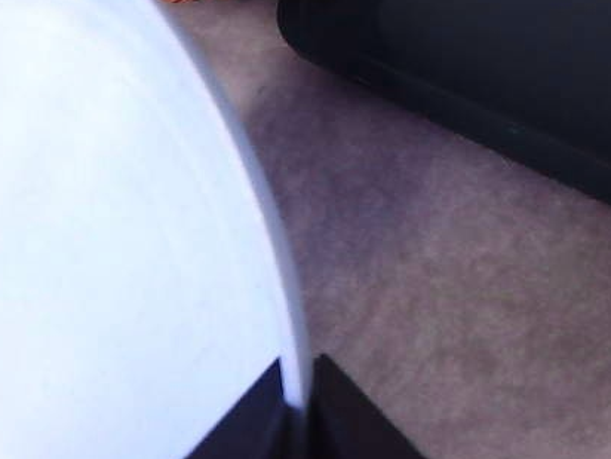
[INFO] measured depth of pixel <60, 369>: 17.1 cm
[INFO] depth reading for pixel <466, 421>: 24.5 cm
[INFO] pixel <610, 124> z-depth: 24.3 cm
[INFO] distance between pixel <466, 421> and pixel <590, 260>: 7.3 cm
